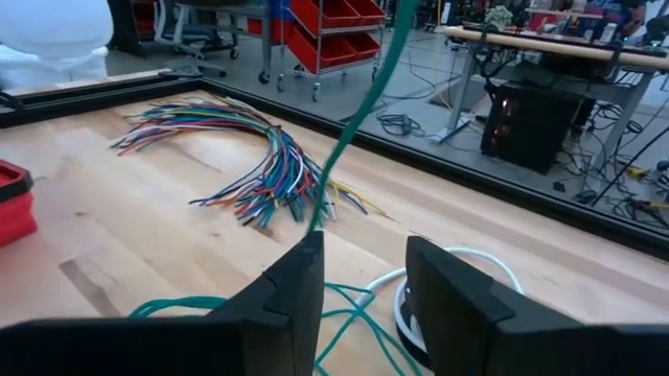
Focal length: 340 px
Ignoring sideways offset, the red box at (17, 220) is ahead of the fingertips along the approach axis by 15.0 cm.
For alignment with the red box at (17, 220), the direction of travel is left.
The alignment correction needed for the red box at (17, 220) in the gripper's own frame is 27.0 cm left and 6.4 cm down.
